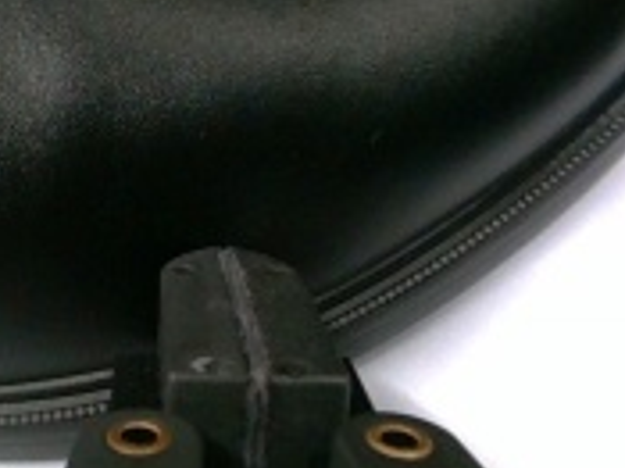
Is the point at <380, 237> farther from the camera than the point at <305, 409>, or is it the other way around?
The point at <380, 237>.

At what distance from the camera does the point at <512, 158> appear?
11.4 centimetres.

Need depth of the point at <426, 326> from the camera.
13.6 centimetres.

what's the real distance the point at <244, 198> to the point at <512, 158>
4.0 centimetres.

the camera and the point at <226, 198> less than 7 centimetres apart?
No.

